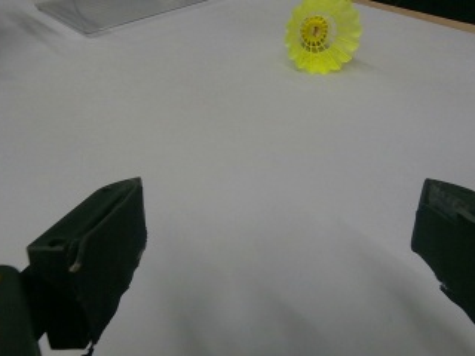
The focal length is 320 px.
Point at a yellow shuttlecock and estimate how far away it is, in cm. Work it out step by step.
Position in the image: (324, 28)
Opposite edges: (287, 37), (359, 37)
Apparent size = 359 - 287 = 72 px
Real size: about 6.2 cm
Depth = focal length * real size / apparent size = 320 * 6.2 / 72 = 27.6 cm
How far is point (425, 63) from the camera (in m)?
0.301
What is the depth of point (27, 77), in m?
0.288
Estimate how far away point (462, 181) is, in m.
0.188
